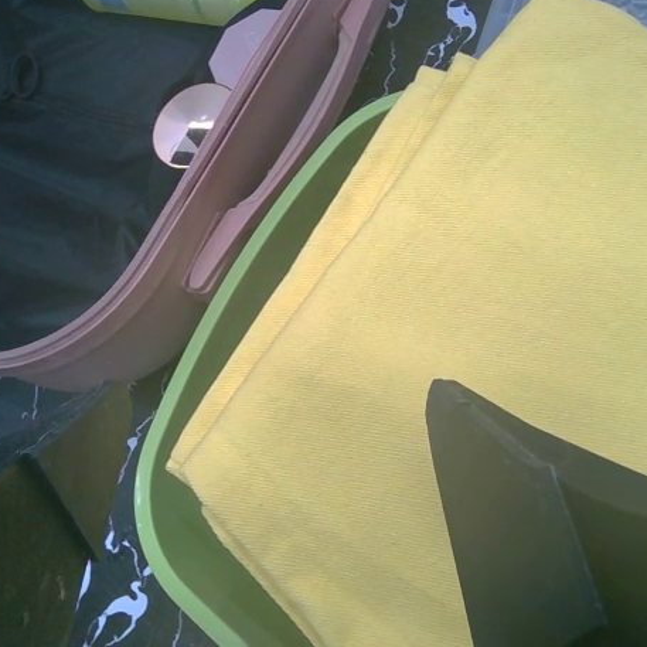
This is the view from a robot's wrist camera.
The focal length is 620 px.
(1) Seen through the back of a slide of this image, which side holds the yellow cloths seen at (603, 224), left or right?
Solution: left
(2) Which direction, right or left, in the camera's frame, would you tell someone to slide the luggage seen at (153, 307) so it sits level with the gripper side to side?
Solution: right
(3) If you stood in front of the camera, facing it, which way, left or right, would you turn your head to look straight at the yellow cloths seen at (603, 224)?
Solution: left
